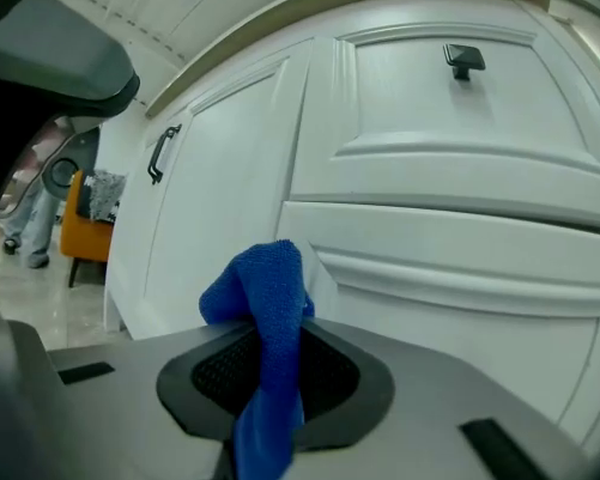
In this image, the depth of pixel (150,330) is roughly 21 centimeters.
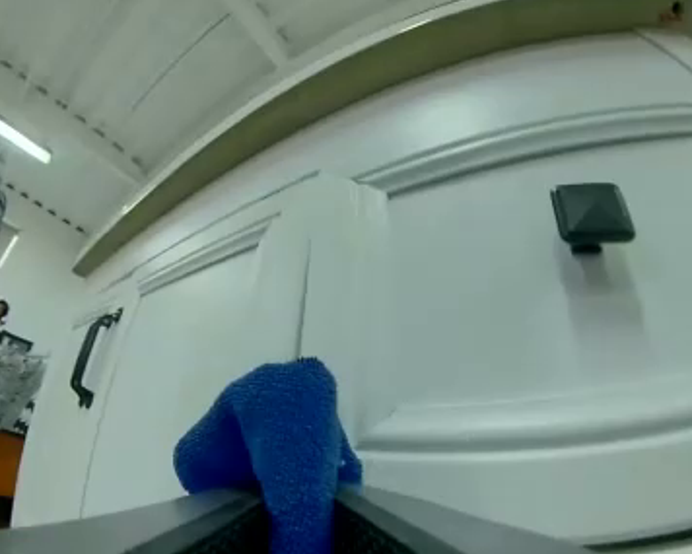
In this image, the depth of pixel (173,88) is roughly 208 centimeters.
